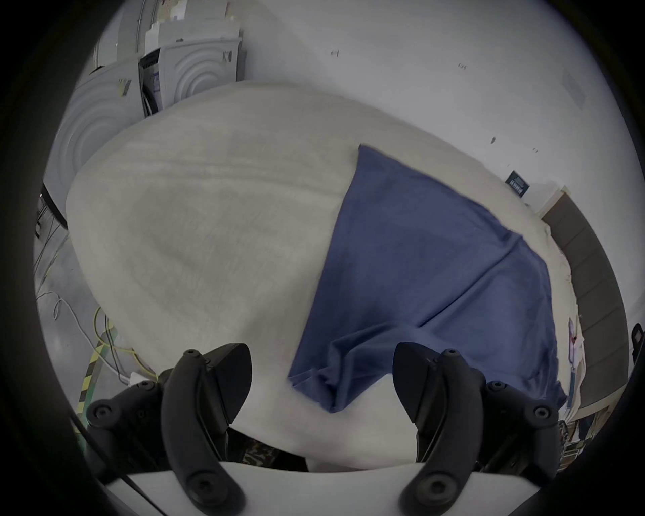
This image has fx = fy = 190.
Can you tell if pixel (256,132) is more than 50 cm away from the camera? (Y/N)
N
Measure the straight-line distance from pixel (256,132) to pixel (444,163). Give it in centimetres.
51.8 cm
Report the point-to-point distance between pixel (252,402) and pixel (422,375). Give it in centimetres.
12.3 cm
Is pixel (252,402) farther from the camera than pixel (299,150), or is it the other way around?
Pixel (299,150)
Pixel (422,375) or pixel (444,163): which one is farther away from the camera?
Pixel (444,163)
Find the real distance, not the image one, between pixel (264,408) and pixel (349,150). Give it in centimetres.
40.8 cm
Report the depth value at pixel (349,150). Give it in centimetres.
33.5 cm
